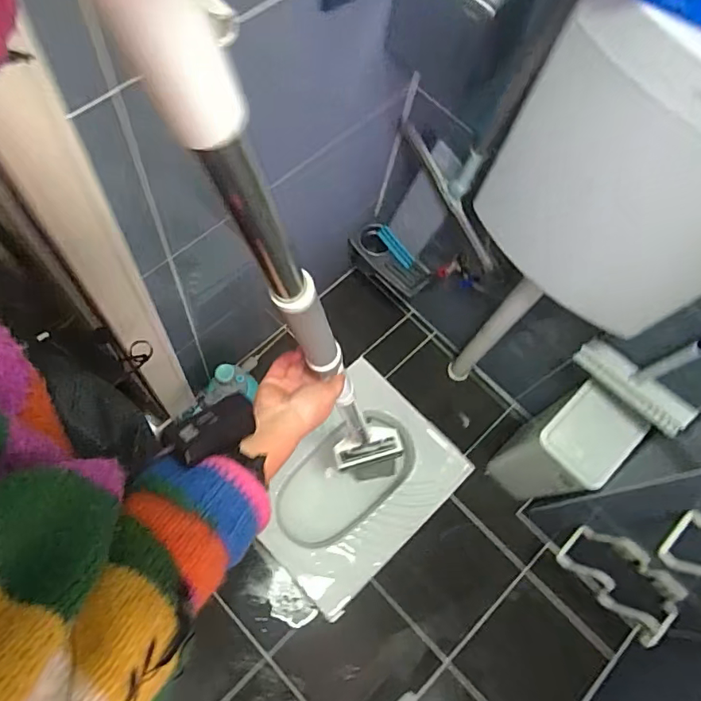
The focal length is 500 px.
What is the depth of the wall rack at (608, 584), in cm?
105.6
